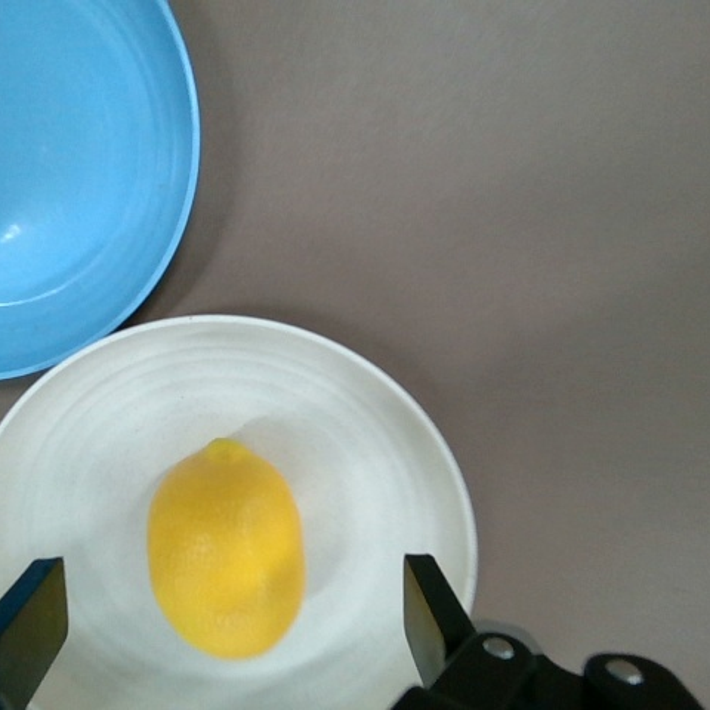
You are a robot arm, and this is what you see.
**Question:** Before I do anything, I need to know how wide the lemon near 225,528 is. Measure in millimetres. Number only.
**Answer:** 59

